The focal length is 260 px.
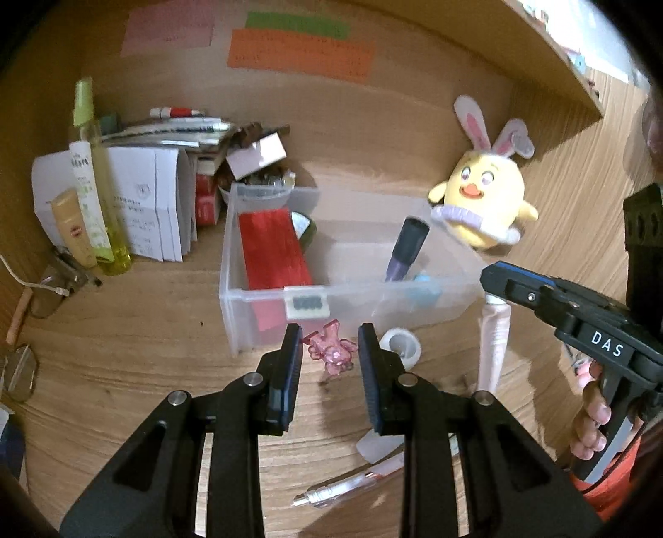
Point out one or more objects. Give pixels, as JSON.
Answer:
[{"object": "clear bin", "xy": [265, 298]}]

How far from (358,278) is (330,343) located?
6.85 inches

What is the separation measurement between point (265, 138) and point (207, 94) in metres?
0.126

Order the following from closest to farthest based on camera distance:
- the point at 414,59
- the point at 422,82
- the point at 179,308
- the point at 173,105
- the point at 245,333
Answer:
the point at 245,333
the point at 179,308
the point at 173,105
the point at 414,59
the point at 422,82

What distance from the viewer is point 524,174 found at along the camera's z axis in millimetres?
363

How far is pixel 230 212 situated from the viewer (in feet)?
0.696

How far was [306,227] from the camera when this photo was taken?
0.867ft

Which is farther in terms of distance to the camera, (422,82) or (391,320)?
(422,82)

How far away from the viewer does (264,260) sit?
0.732ft

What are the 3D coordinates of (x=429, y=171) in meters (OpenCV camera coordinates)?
(0.192, -0.186, 0.444)

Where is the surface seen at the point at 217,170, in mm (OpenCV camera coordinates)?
(-147, -126, 290)

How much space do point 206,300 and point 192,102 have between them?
0.281 m

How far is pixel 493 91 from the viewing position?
1.085 ft

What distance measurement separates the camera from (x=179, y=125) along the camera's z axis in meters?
0.214

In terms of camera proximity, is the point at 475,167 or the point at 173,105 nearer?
the point at 173,105

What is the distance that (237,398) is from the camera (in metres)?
0.068

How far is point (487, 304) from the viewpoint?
0.149 meters

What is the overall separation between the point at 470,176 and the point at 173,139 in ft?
1.409
